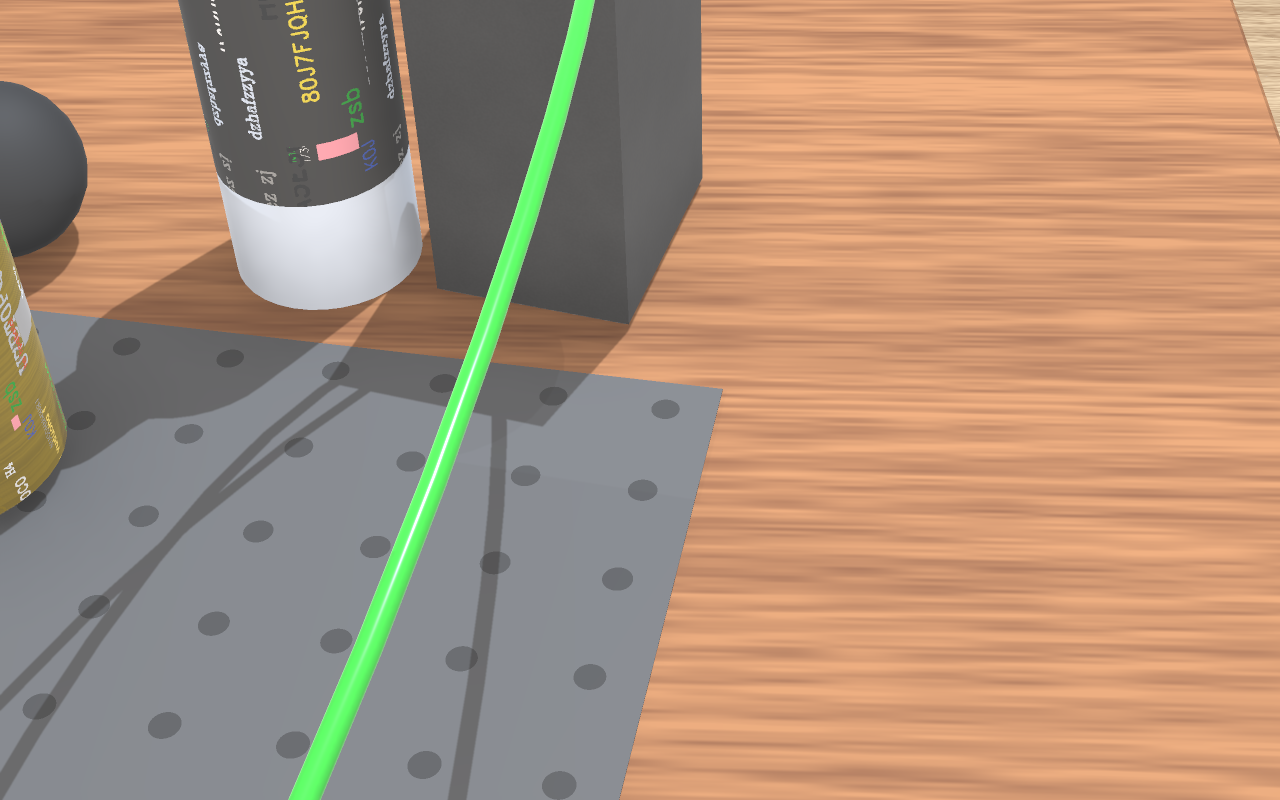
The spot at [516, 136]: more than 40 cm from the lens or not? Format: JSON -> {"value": true}
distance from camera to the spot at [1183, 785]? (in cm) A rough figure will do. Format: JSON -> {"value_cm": 44}
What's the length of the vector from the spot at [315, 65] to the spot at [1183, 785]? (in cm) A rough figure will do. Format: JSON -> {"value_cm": 30}
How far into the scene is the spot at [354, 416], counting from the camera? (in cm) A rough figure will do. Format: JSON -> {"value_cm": 55}
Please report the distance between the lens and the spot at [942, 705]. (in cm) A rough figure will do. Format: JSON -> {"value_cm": 46}
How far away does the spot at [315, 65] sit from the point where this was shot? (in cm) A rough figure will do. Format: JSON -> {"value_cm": 53}
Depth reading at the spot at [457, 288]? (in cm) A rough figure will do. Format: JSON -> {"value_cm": 59}
